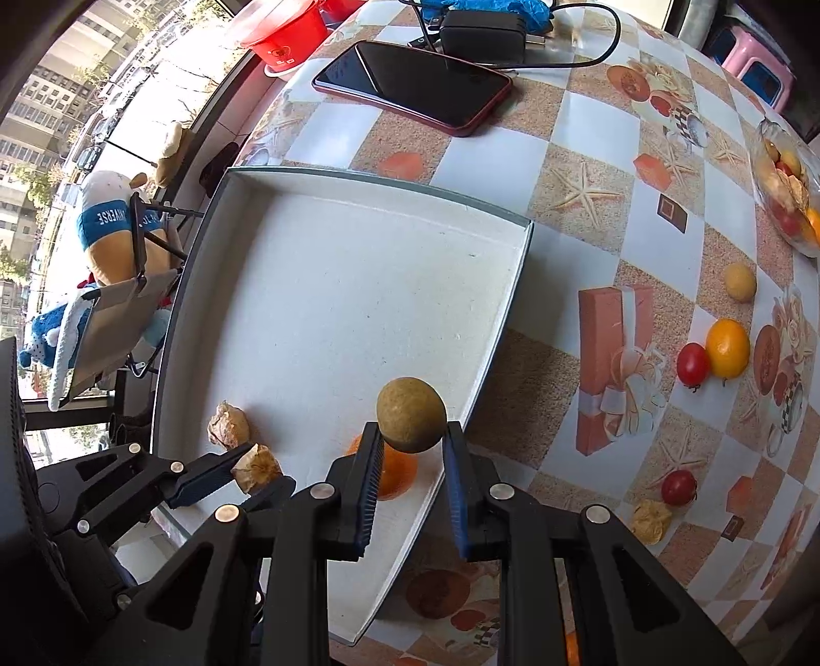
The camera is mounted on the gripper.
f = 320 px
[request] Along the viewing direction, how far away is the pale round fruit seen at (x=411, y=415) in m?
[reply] roughly 0.103 metres
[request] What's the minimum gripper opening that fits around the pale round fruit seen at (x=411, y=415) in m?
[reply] roughly 0.024 metres
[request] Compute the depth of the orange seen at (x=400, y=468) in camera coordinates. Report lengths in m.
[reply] roughly 0.142 metres
